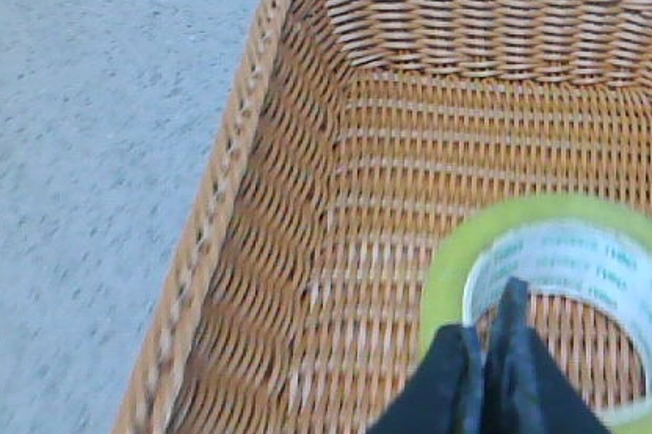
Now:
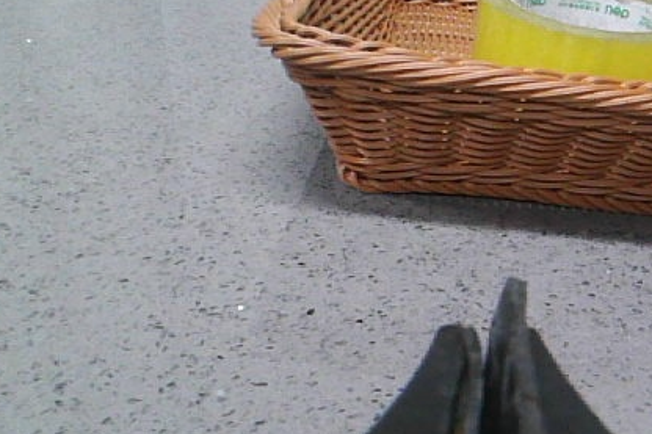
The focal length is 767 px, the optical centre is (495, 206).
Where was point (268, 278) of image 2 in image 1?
out of view
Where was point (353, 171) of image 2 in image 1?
out of view
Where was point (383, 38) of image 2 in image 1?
[317, 202]
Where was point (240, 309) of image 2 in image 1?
out of view
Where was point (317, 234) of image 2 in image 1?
out of view
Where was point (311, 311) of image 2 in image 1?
out of view
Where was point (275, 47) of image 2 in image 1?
out of view
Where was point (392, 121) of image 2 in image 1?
out of view
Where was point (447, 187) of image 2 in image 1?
out of view
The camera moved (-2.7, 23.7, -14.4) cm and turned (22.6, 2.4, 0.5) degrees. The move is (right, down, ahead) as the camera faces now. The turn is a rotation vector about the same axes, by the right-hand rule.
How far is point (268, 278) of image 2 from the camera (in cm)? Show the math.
In image 1: out of view, so can't triangulate
Estimated depth: about 25.4 cm
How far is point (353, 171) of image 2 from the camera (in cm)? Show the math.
In image 1: out of view, so can't triangulate
Estimated depth: about 30.9 cm
